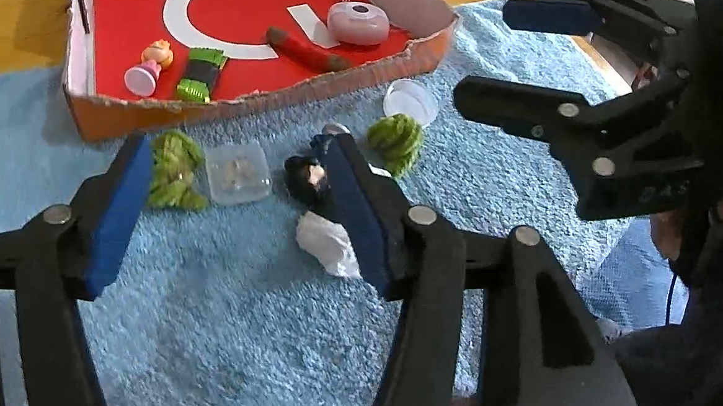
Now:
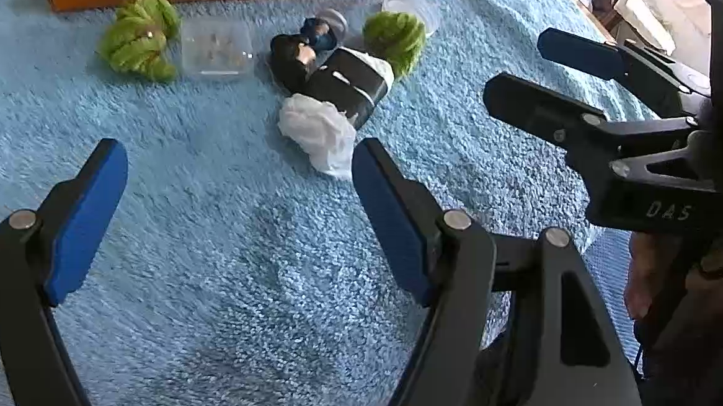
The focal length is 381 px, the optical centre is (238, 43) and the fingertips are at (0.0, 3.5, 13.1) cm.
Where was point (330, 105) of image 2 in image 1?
[338, 225]
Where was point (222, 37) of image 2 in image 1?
[242, 161]
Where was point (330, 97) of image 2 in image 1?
[338, 216]
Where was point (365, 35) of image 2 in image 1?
[368, 142]
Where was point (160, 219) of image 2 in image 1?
[207, 324]
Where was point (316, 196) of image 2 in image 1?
[330, 293]
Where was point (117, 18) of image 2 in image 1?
[151, 164]
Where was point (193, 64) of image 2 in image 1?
[220, 192]
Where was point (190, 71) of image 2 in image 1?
[217, 198]
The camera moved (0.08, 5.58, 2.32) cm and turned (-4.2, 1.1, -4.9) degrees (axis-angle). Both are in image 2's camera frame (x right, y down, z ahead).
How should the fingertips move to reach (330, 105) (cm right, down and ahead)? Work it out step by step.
Match in image 1: (338, 225)
Lens distortion: too large to triangulate
Estimated depth ≈ 15.1 cm
Right of the camera = (x - centre x) × depth / focal length = (330 - 238) × 15.1 / 381 = 3.6 cm
Down from the camera = (y - centre y) × depth / focal length = (105 - 43) × 15.1 / 381 = 2.5 cm
Offset = (right, down, depth) - fingertips = (3.6, 2.5, 15.1) - (0.0, 3.5, 13.1) = (3.6, -1.0, 2.0) cm
Between the fingers? no
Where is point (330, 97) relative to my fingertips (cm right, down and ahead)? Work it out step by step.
Match in image 1: (338, 216)
Lens distortion: too large to triangulate
Estimated depth ≈ 15.9 cm
Right of the camera = (x - centre x) × depth / focal length = (330 - 238) × 15.9 / 381 = 3.8 cm
Down from the camera = (y - centre y) × depth / focal length = (97 - 43) × 15.9 / 381 = 2.3 cm
Offset = (right, down, depth) - fingertips = (3.8, 2.3, 15.9) - (0.0, 3.5, 13.1) = (3.8, -1.2, 2.8) cm
Between the fingers? no
